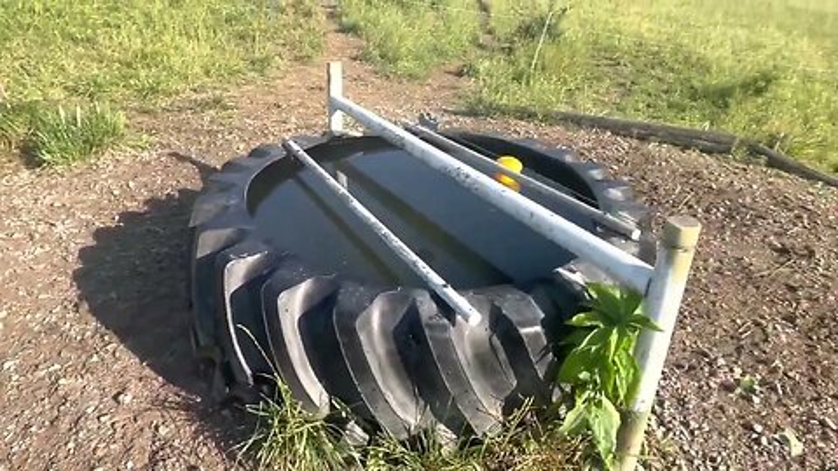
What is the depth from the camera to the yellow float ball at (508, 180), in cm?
302.2
